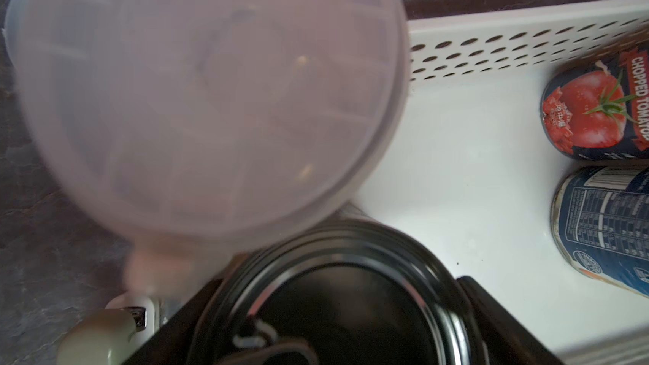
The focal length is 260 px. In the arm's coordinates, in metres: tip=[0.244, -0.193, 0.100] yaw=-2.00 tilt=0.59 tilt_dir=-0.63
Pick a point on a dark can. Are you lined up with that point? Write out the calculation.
Dark can: at (624, 107)
Spot straight below the gripper: (339, 291)
Error right in the image: about 0.181 m
Error up in the image: about 0.078 m
Image right, in the arm's axes = (cos(yaw), sin(yaw)) = (cos(-2.00), sin(-2.00)) = (-0.416, -0.909)
Image up, in the arm's axes = (-sin(yaw), cos(yaw)) = (0.909, -0.416)
Move = error right * image right + error up * image up = 0.181 * (-0.416, -0.909) + 0.078 * (0.909, -0.416) = (-0.004, -0.197) m
Goal = tip + move = (0.244, -0.193) + (-0.004, -0.197) = (0.240, -0.390) m
Distance to move = sqrt((-0.004)^2 + (-0.197)^2) = 0.197 m
Lined up (within 0.02 m)? 0.197 >= 0.02, so no
